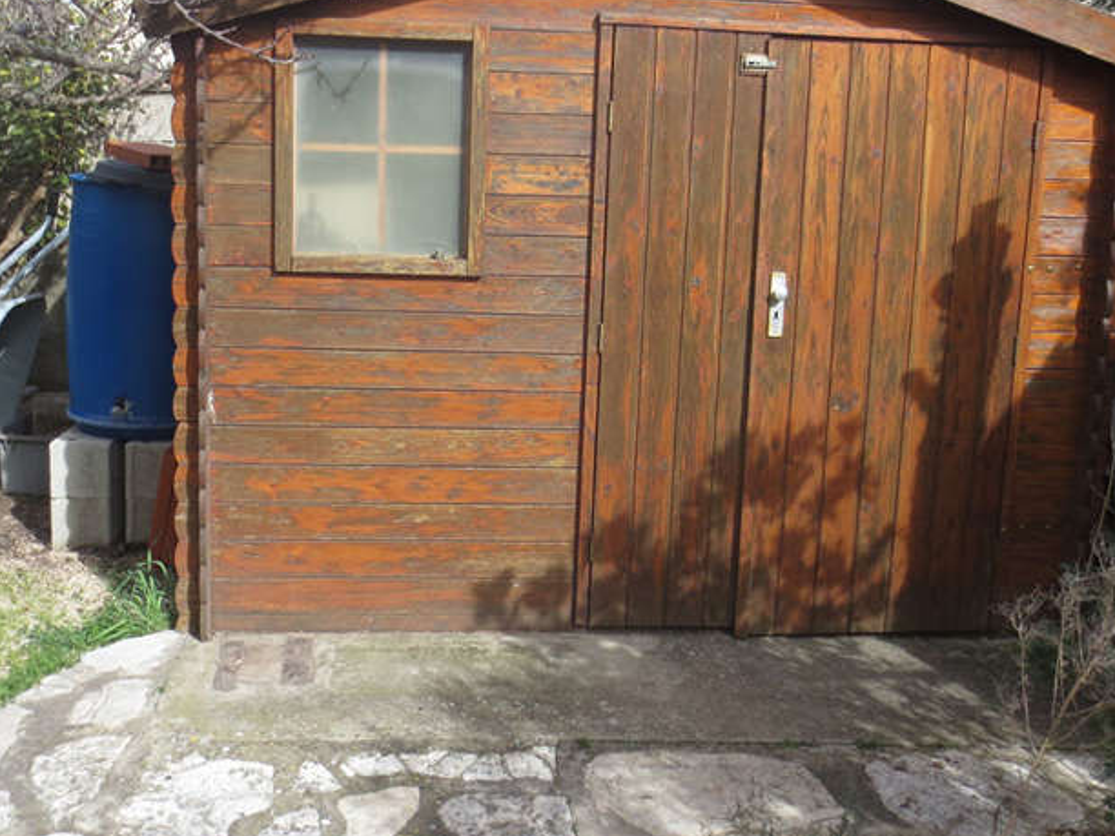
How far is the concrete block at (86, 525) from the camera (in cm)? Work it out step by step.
Edges: (49, 524), (123, 524)
Actual span ≈ 34.5 cm
Span in pixels = 123 - 49 = 74 px
Focal length ≈ 1180 px
Depth = focal length * actual span / span in pixels = 1180 * 34.5 / 74 = 550.1 cm
